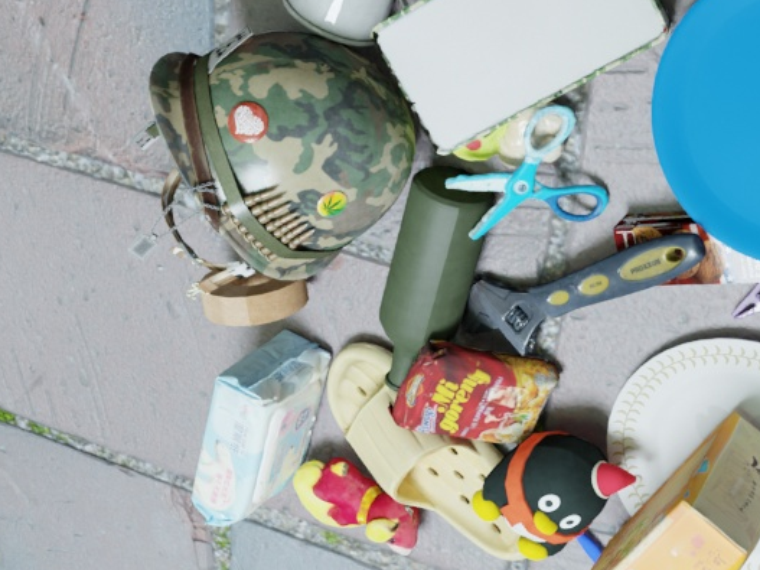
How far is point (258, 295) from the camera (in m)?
1.178
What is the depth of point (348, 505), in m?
1.234
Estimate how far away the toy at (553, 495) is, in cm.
113.8
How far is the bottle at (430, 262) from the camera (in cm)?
113.2
